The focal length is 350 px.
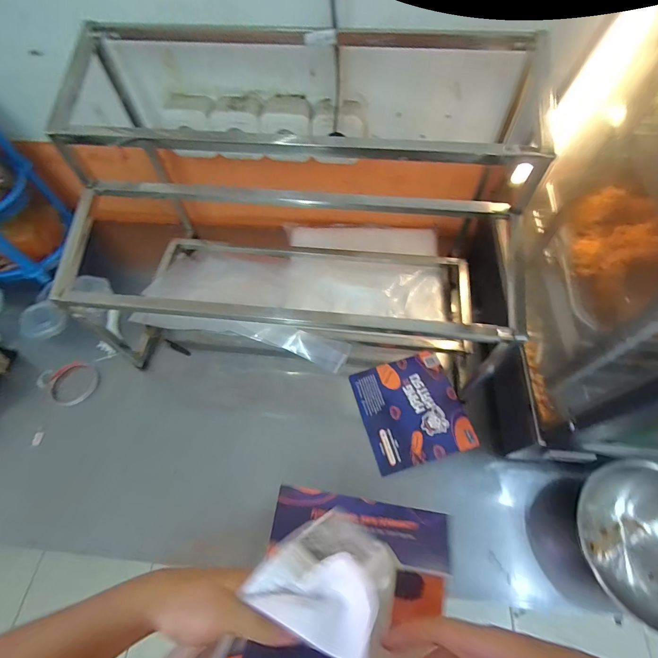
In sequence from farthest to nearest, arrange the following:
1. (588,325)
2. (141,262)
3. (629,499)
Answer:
(141,262) > (629,499) > (588,325)

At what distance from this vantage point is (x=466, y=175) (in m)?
0.635

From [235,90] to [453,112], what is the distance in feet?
1.137

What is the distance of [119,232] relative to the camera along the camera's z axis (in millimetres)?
946

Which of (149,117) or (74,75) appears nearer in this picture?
(74,75)

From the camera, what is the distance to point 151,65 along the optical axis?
56.7 cm

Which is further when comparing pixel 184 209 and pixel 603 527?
pixel 184 209

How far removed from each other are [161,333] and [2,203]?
1.192ft

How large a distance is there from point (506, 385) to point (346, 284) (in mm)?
328

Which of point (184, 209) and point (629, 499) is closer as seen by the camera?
point (629, 499)

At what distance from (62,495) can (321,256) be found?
656 millimetres

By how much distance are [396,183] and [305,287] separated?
27.3cm

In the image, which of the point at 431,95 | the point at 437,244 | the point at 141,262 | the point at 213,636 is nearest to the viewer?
the point at 213,636

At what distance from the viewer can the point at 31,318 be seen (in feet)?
2.306

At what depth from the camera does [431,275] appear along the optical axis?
69.2 centimetres

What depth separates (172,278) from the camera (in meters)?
0.692

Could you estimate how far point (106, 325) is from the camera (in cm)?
68.1

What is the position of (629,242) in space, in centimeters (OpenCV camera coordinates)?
(39.3, -11.3, 45.7)

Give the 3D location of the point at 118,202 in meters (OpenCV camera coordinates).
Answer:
(-0.441, -0.266, 0.735)

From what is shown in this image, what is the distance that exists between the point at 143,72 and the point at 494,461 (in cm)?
83.6

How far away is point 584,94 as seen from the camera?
538 millimetres

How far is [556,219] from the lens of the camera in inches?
19.77

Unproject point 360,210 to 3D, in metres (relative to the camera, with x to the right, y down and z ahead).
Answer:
(0.067, -0.251, 0.741)
